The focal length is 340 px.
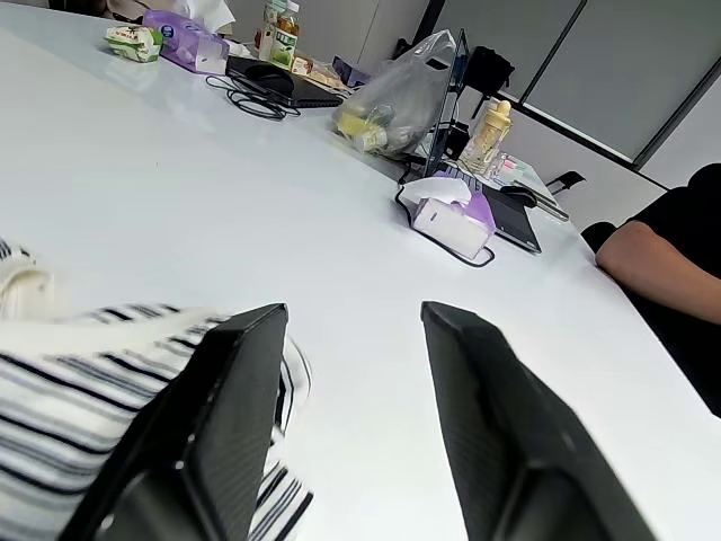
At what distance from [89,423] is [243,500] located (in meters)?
0.14

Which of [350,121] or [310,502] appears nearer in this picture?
[310,502]

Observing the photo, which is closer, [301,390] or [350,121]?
[301,390]

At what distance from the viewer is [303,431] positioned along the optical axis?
206mm

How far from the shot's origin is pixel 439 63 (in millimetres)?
639

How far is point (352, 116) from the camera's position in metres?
0.73

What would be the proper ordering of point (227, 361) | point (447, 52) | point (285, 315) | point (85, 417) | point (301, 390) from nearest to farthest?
point (227, 361) < point (285, 315) < point (85, 417) < point (301, 390) < point (447, 52)

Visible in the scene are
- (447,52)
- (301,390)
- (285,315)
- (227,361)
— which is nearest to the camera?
(227,361)

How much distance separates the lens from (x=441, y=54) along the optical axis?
62.8 cm

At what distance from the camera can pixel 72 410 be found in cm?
16.2

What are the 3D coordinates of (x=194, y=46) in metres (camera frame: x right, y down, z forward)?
(-0.302, -0.444, 0.625)

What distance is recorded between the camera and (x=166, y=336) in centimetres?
21.4

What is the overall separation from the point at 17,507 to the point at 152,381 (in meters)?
0.07

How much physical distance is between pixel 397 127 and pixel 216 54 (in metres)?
0.38

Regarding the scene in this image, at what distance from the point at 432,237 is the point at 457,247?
43mm

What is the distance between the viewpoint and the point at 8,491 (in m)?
0.13

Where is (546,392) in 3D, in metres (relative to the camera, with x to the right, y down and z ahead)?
(0.034, 0.018, 0.061)

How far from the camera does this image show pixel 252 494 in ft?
0.25

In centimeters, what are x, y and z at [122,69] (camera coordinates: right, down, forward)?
(-38.6, -35.8, 55.3)

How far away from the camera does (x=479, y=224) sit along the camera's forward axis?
487 millimetres

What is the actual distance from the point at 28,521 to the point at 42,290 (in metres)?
0.13

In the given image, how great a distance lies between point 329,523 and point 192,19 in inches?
33.13

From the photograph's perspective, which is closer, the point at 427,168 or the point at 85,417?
the point at 85,417
